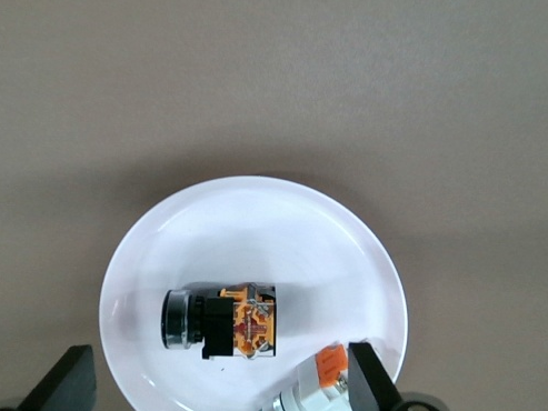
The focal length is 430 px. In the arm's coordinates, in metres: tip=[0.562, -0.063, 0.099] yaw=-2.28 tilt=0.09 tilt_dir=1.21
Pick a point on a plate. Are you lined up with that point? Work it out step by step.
Plate: pixel (236, 229)
Spot straight below the gripper: (244, 266)
Error right in the image ≈ -0.005 m
Error up in the image ≈ 0.024 m
Image right, in the arm's axes = (cos(yaw), sin(yaw)) = (cos(-2.28), sin(-2.28)) = (-0.651, -0.759)
Image up, in the arm's axes = (-sin(yaw), cos(yaw)) = (0.759, -0.651)
Move = error right · image right + error up · image up = -0.005 · (-0.651, -0.759) + 0.024 · (0.759, -0.651) = (0.021, -0.012) m
Goal = tip + move = (0.562, -0.063) + (0.021, -0.012) = (0.583, -0.075) m
Distance to move = √(0.021² + (-0.012)²) = 0.024 m
Lined up (within 0.02 m)? 0.024 ≥ 0.02, so no
